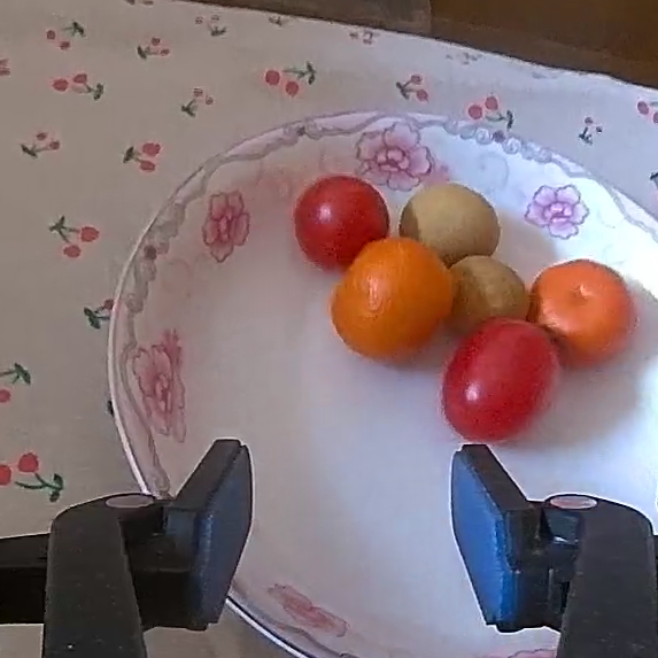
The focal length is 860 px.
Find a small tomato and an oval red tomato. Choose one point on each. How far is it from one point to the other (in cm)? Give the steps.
Small tomato: at (340, 219), depth ≈ 24.6 cm
Oval red tomato: at (501, 380), depth ≈ 22.3 cm
Offset across the image ≈ 6.1 cm
Depth offset = 24.6 − 22.3 = 2.3 cm
Distance = √(offset across the image² + depth offset²) = √(6.1² + 2.3²) = 6.5 cm
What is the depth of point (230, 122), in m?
0.308
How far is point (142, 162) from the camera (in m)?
0.286
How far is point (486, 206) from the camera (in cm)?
26.5
